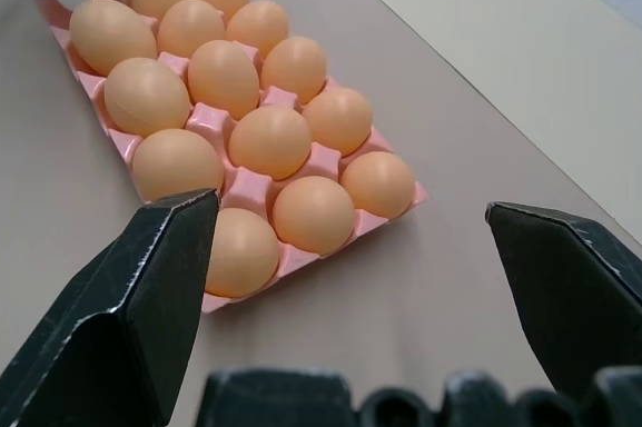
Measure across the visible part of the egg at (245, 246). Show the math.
Real size: about 3.7 cm
Endpoints: (237, 297), (252, 212)
Size in pixels = sqrt((252 - 237)^2 + (297 - 212)^2) = 86 px
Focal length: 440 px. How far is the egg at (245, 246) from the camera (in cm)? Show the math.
Depth = focal length * real size / size in pixels = 440 * 3.7 / 86 = 18.9 cm
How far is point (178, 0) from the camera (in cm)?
28.6
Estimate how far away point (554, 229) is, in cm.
7.6
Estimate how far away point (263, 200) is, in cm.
21.3
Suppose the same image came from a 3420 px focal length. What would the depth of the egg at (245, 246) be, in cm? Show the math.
Depth = focal length * real size / size in pixels = 3420 * 3.7 / 86 = 147.1 cm
